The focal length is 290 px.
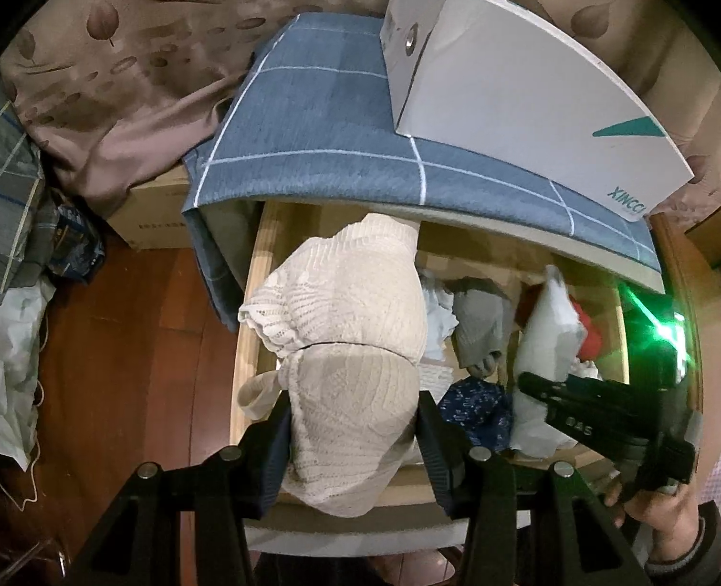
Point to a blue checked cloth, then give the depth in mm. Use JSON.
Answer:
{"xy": [321, 132], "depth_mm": 169}

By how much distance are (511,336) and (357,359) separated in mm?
261

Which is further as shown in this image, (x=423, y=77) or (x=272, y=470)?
(x=423, y=77)

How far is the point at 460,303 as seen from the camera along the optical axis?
26.3cm

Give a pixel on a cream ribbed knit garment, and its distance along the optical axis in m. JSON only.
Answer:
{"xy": [350, 323], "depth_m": 0.112}

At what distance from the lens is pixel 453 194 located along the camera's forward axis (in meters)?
0.163

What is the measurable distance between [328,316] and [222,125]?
16.4 cm

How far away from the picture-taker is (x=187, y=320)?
544 mm

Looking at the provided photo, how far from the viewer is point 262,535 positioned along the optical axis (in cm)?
11.2

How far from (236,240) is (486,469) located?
222 mm

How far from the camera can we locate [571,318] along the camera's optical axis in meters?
0.210

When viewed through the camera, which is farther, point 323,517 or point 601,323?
point 601,323

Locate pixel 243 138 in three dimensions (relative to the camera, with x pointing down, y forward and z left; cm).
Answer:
(-10.2, 16.1, 7.5)

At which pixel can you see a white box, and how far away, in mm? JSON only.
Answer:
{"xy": [526, 99], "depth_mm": 128}

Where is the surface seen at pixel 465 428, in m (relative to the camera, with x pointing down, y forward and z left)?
(0.118, 0.227, -0.094)

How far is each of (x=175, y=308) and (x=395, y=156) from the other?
58.0cm

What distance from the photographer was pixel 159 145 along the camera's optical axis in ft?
1.254

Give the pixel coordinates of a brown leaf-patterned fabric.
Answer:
[101,84]

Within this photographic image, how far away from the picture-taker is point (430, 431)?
8.8cm

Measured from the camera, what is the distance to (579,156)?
16.0 cm

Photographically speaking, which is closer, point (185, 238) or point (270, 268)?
point (270, 268)
